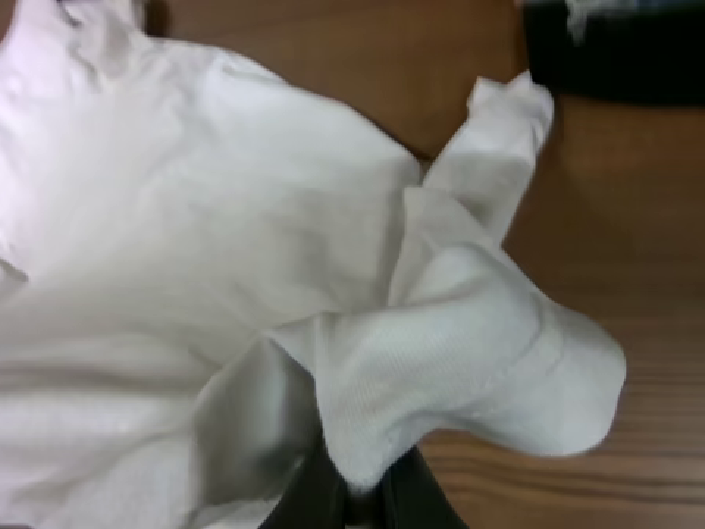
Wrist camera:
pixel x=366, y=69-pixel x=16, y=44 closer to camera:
pixel x=366, y=69
